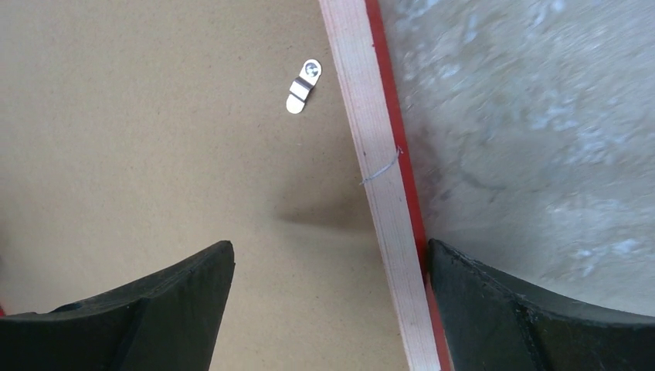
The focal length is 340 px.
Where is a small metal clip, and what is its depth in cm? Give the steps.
Position in the image: (303, 84)
Endpoints: (289, 111), (315, 60)
Size in the image = √((315 − 289)² + (111 − 60)²) = 57 px
Actual size ≈ 2.5 cm
Distance = focal length × actual size ÷ size in the image = 340 × 2.5 ÷ 57 = 14.9 cm
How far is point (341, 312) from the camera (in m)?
0.182
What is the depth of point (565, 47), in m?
0.110
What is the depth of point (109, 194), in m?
0.225
